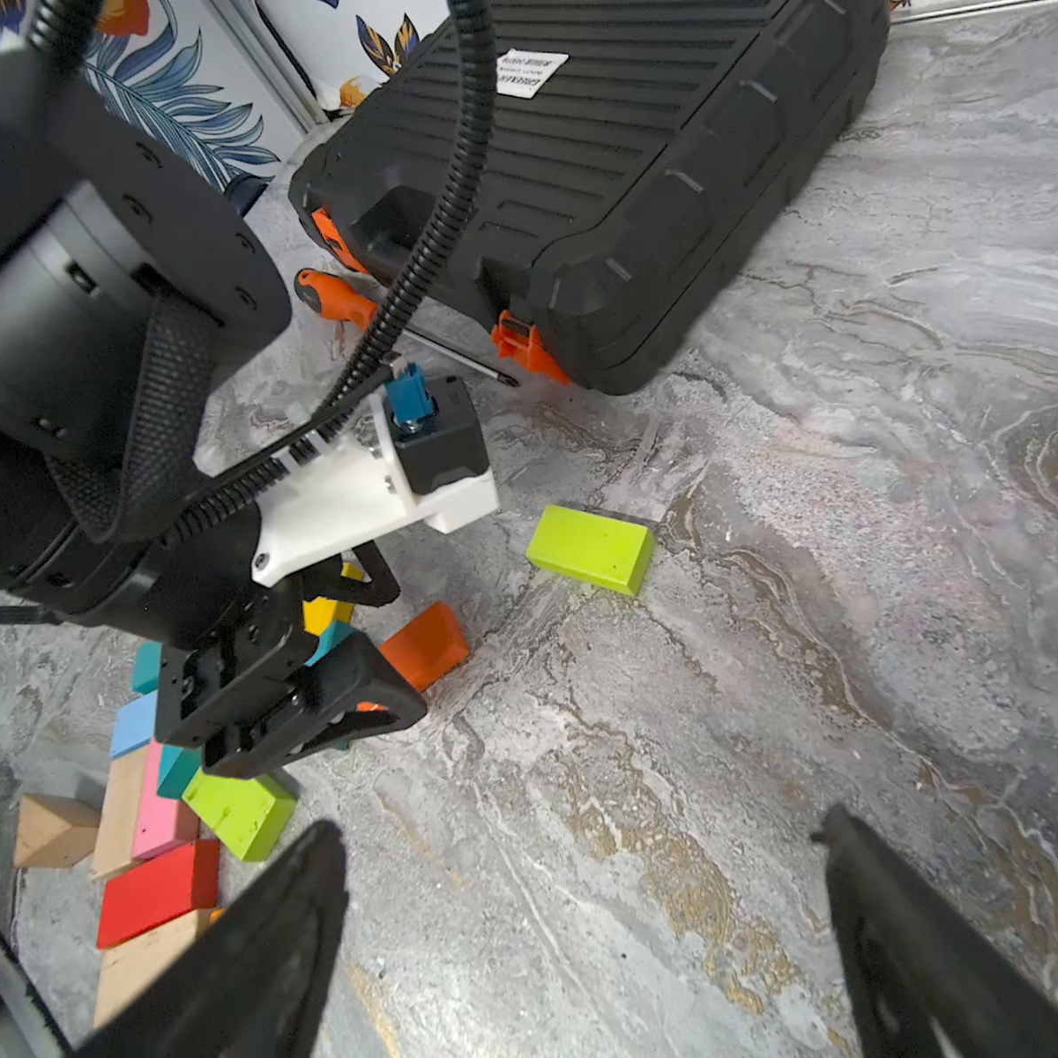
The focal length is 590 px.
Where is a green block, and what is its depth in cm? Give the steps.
Location: (594, 548)
Edges: (581, 579), (601, 516)
Span in the image = √((601 - 581)² + (579 - 516)²) = 66 px
True span ≈ 3.2 cm
Depth = focal length × true span / span in the image = 590 × 3.2 / 66 = 28.6 cm
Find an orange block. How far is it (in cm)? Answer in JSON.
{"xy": [424, 651], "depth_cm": 30.2}
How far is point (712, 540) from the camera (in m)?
0.29
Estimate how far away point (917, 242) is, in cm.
32.7
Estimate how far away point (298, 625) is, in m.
0.22
